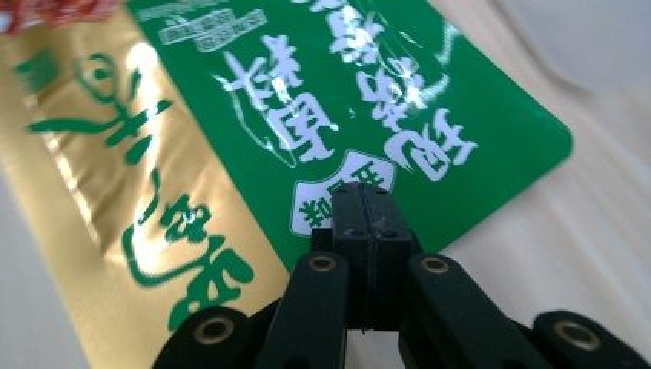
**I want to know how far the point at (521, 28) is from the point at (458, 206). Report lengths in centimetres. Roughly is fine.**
8 centimetres

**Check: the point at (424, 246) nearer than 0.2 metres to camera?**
Yes

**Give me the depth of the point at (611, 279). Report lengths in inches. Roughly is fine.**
4 inches

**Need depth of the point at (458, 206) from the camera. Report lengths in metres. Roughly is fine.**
0.12 metres

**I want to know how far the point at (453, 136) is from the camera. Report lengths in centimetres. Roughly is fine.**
11 centimetres

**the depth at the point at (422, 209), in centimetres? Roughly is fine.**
9 centimetres

